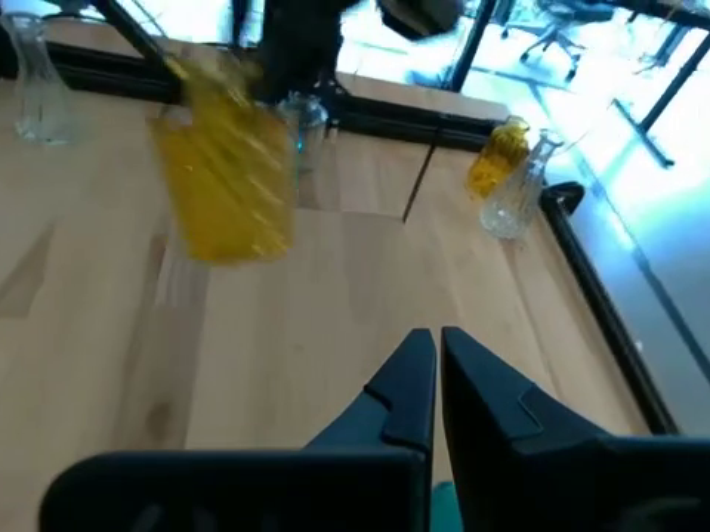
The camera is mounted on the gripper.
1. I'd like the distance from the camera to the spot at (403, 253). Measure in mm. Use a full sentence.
Looking through the camera, the spot at (403, 253) is about 509 mm away.
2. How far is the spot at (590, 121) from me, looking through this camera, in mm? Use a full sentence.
Measured from the camera, the spot at (590, 121) is 3095 mm away.
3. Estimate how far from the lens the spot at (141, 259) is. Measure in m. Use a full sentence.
Measured from the camera, the spot at (141, 259) is 0.488 m away.
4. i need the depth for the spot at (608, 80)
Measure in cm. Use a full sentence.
The z-distance from the camera to the spot at (608, 80) is 348.5 cm.
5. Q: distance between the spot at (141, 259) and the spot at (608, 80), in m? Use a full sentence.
The straight-line distance between the spot at (141, 259) and the spot at (608, 80) is 3.923 m.
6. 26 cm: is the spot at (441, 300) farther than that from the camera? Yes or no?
Yes
